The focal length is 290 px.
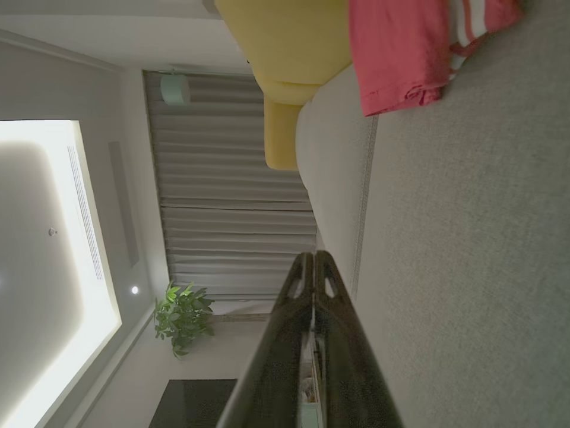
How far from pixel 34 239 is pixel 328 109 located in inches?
105.35

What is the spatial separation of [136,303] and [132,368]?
3.390 feet

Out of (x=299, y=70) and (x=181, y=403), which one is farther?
(x=181, y=403)

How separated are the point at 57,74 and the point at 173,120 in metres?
1.168

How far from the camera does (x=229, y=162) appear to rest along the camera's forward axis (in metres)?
3.701

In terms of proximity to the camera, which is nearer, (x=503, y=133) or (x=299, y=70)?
(x=503, y=133)

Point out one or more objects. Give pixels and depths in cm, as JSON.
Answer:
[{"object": "shirt", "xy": [399, 54], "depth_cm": 19.7}]

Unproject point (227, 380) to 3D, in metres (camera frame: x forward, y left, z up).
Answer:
(2.742, 0.559, -1.598)

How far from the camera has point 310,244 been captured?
393.3 centimetres

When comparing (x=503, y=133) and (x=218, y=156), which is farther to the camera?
(x=218, y=156)

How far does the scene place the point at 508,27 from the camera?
0.142 m

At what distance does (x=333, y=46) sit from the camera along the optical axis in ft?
2.370

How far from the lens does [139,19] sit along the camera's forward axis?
5.362ft

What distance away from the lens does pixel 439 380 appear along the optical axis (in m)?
0.179

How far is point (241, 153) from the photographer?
3.663 metres

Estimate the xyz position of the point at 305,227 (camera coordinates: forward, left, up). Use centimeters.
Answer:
(392.8, -27.8, -18.2)

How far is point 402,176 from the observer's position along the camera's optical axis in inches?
10.19

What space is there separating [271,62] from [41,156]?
2351mm
